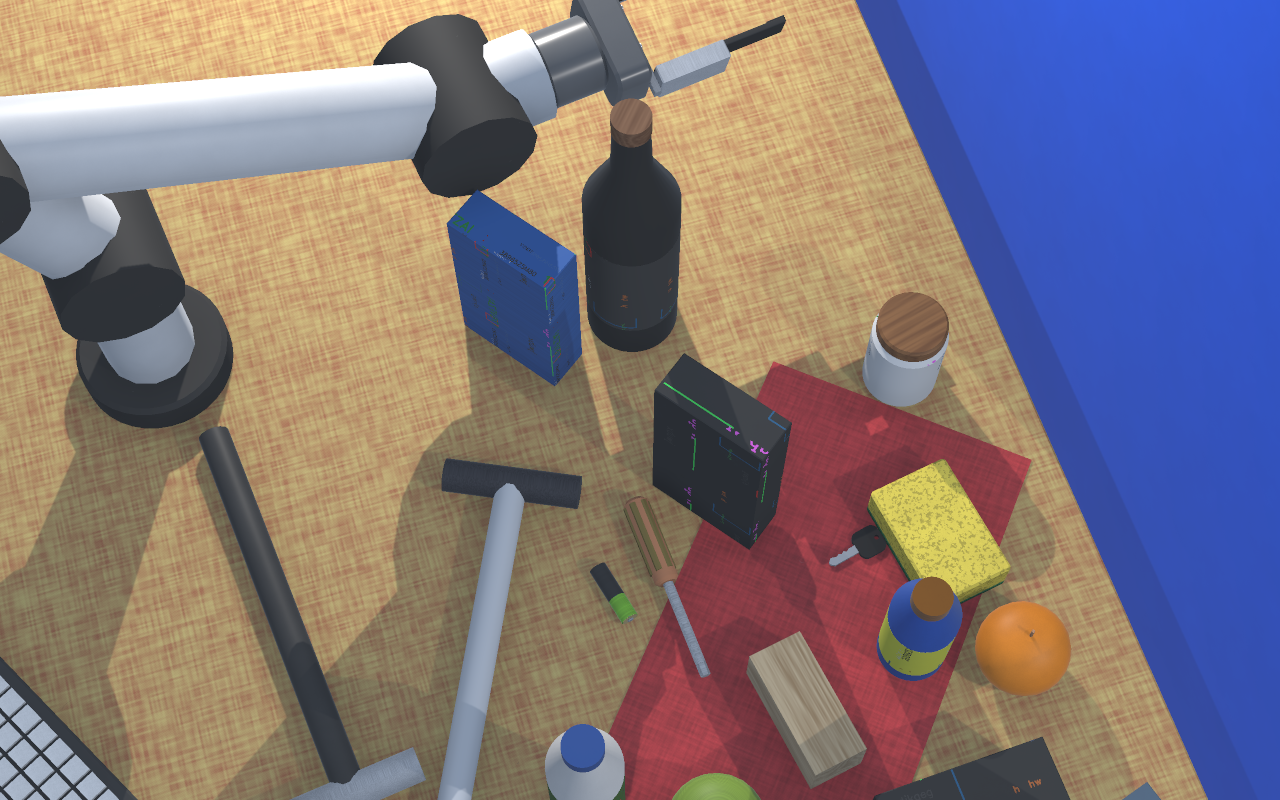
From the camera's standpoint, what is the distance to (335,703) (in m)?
1.50

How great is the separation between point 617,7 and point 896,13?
2.735 feet

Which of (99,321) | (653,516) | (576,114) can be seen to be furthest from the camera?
(576,114)

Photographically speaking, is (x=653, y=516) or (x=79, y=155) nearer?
(x=79, y=155)

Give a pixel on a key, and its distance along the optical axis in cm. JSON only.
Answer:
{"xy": [862, 545], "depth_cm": 154.7}

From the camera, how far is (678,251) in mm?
1523

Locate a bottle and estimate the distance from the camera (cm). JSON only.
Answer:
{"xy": [919, 628], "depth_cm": 141.7}

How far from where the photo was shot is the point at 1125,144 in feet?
5.63

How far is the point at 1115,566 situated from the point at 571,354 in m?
0.75

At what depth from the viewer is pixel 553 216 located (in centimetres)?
167.8

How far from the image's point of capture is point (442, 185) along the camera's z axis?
146.9 centimetres

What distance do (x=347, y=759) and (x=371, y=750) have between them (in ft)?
0.10

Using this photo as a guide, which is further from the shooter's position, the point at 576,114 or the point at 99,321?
the point at 576,114

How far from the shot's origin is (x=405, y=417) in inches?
62.93

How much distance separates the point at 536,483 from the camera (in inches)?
60.86

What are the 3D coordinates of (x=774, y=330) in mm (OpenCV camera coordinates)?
(113, -58, 1632)

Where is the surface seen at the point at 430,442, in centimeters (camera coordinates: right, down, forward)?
(-17.2, 3.5, 158.9)

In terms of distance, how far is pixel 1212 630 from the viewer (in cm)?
183.5

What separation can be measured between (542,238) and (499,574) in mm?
265
